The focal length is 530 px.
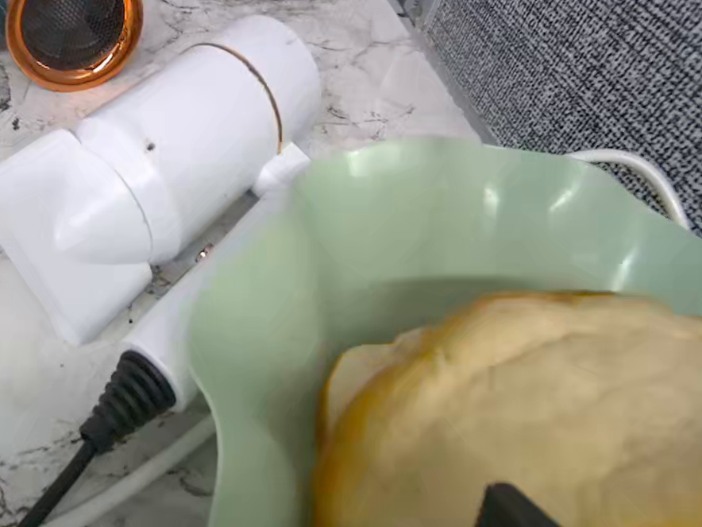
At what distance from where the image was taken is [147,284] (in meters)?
0.21

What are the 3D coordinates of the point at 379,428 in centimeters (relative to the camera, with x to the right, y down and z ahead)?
(0.5, 4.2, 15.7)

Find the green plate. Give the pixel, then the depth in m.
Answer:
(387, 219), 0.231 m

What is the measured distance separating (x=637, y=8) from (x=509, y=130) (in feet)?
0.37

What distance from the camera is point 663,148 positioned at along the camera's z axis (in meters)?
0.36

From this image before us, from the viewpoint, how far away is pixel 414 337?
0.621ft

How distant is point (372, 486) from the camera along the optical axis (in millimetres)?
152

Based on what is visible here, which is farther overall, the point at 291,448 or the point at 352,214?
the point at 352,214

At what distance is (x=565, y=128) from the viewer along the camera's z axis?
420 mm

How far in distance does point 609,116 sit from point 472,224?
0.20 metres

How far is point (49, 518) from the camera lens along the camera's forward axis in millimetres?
161

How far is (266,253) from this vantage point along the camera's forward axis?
7.06 inches

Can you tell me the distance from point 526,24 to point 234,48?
287mm

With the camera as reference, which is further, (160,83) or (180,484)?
(160,83)

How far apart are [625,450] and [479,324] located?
4.1 cm

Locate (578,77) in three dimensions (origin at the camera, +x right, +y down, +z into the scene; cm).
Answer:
(14.9, -12.2, 40.7)

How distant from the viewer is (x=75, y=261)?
6.93 inches

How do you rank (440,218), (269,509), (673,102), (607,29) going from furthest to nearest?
1. (607,29)
2. (673,102)
3. (440,218)
4. (269,509)
